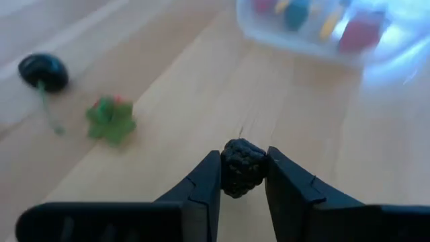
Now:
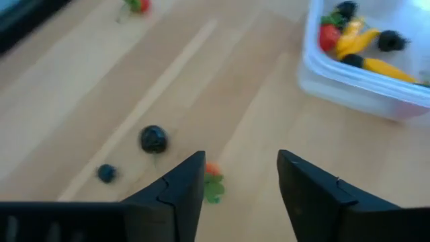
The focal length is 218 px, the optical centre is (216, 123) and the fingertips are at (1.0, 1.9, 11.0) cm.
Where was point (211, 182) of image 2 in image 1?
[116, 116]
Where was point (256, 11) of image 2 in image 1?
out of view
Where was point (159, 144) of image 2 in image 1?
[50, 73]
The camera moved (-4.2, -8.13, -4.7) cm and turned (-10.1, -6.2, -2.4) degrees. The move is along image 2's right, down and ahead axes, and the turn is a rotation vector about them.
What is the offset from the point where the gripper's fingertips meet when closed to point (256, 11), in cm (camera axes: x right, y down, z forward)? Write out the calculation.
In image 1: out of view, so can't triangulate
Depth ≈ 26.3 cm
Right of the camera ≈ 4.8 cm
Down from the camera ≈ -13.7 cm
From the fingertips = (right, down, depth) - fingertips = (4.8, -13.7, 26.3) - (1.0, 1.9, 11.0) = (3.8, -15.6, 15.3) cm
Would closing now pinch that exact spot? no
